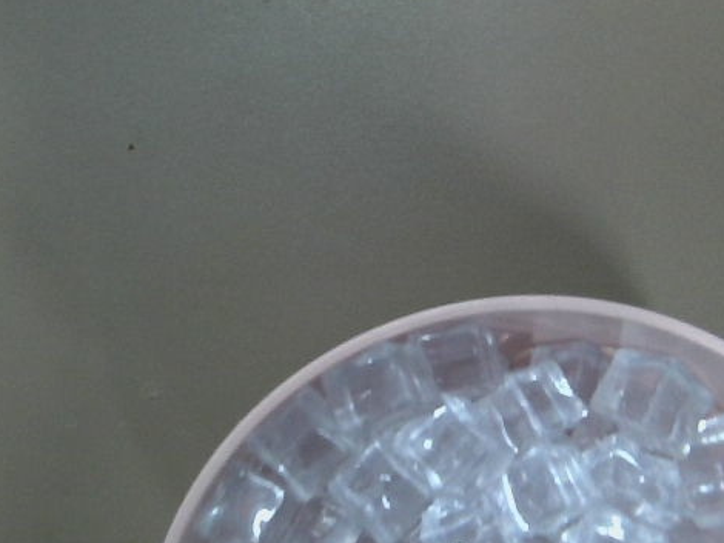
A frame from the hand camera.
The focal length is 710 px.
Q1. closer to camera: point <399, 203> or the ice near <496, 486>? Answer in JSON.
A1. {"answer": "ice near <496, 486>"}

